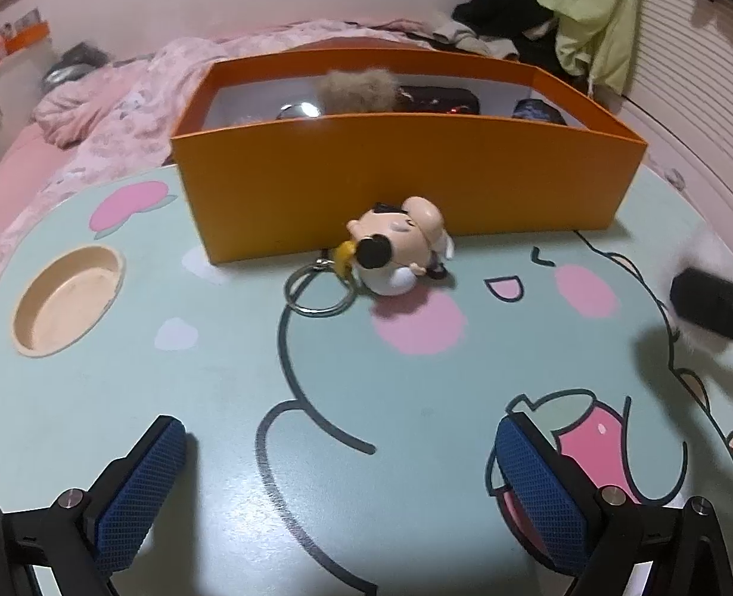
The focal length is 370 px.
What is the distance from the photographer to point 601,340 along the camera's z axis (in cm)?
13.9

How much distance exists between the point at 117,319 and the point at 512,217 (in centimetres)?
19.3

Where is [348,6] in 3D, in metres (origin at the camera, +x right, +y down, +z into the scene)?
(-0.040, -1.015, 0.982)

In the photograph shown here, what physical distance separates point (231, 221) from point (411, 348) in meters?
0.088

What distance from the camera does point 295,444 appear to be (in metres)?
0.106

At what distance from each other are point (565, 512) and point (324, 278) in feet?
0.404

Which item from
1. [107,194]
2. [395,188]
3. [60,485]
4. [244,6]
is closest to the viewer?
[60,485]

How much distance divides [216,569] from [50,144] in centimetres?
103.3

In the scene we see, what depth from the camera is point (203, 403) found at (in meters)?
0.113

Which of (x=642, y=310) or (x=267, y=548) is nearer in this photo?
(x=267, y=548)

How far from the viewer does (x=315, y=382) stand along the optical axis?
4.80 inches

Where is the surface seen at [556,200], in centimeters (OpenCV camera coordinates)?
(9.8, -5.0, 16.7)

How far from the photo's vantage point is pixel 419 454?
106 mm

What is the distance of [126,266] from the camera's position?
0.156m

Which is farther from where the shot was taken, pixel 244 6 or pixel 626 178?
pixel 244 6

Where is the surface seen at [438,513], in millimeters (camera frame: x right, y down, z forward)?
(22, 63, 94)

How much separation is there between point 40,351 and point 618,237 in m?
0.326

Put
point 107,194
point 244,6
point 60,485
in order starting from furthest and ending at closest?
point 244,6
point 107,194
point 60,485

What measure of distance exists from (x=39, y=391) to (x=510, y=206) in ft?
0.760

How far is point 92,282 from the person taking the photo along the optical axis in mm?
151

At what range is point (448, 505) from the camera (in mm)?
95

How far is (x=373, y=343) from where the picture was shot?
134 millimetres

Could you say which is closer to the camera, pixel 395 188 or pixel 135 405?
pixel 135 405
